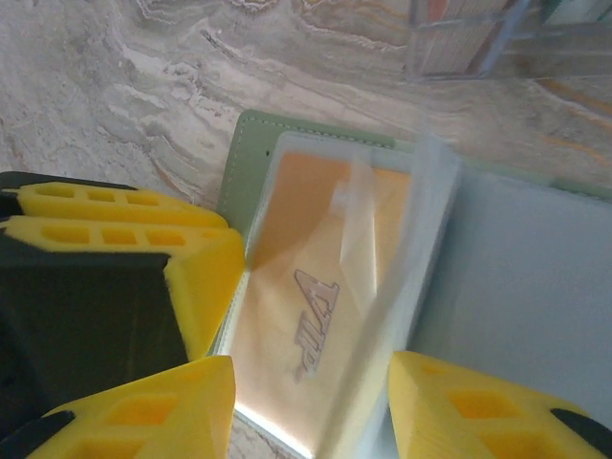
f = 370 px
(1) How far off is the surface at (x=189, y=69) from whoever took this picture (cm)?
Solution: approximately 14.9 cm
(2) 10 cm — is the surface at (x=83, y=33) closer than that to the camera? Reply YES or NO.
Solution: NO
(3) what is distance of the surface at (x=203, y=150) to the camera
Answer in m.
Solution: approximately 0.146 m
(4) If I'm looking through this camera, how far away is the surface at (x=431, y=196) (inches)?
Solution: approximately 3.9 in
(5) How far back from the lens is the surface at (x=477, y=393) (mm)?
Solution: approximately 71 mm
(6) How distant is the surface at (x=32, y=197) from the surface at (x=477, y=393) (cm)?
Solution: approximately 12.1 cm
